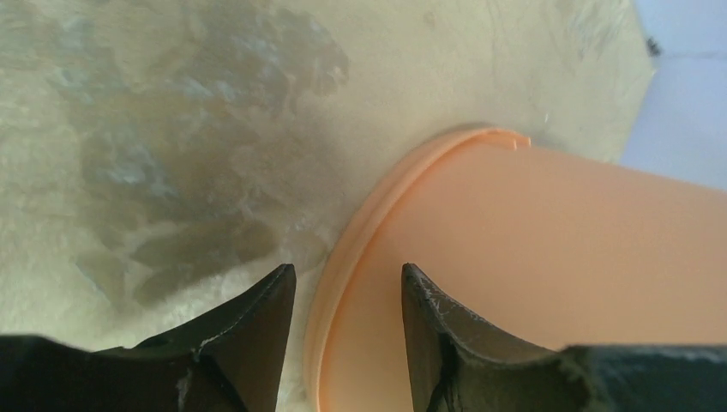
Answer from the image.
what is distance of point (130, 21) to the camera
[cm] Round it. Roughly 10 cm from the viewpoint.
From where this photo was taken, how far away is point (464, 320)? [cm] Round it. It's 9 cm away.
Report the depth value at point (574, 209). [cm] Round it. 16 cm or so.
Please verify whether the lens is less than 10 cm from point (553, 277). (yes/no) No
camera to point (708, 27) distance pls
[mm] Approximately 424 mm.
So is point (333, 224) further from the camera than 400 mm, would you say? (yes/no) No
